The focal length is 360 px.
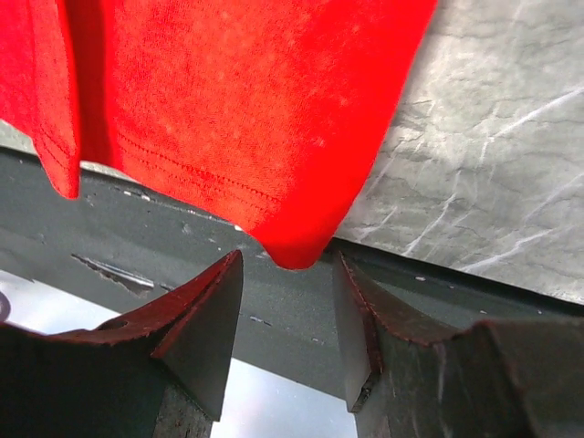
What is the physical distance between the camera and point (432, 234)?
127 mm

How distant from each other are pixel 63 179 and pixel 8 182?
0.338ft

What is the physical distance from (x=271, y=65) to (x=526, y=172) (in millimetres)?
81

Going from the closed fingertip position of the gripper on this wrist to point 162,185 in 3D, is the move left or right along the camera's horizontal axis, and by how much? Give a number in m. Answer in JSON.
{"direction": "left", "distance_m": 0.052}

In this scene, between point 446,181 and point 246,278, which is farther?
point 246,278

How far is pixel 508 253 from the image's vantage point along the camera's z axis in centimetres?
12.0

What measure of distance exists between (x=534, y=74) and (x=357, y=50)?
0.045m

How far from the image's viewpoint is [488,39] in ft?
0.286

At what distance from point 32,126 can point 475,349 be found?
199 mm

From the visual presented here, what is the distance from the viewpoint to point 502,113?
0.096 metres

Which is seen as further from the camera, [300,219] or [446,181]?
[300,219]

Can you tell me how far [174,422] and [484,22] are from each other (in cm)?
11.6

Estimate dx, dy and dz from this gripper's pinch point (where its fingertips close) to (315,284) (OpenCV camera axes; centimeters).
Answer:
(1.3, 1.2, 1.4)

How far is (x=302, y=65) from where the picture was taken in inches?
4.13

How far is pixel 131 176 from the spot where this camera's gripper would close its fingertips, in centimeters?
7.7

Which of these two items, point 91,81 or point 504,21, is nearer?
point 504,21

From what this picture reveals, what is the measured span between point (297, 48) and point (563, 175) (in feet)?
0.273

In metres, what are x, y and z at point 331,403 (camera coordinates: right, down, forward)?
(0.020, 0.118, 0.225)

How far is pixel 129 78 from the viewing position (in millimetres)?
129

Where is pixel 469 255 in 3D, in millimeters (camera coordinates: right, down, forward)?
(60, 14, 126)

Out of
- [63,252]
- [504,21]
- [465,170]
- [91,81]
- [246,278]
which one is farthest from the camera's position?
[63,252]

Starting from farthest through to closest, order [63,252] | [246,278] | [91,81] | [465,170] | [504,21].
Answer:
[63,252] > [246,278] > [91,81] > [465,170] > [504,21]

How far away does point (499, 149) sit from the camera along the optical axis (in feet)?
0.333

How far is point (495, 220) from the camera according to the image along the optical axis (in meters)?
0.115

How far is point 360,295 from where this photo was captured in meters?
0.097

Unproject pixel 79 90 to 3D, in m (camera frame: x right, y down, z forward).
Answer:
(-0.083, -0.048, 0.135)

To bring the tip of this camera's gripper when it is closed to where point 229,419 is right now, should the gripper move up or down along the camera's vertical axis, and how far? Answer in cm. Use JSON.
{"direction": "down", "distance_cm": 15.1}
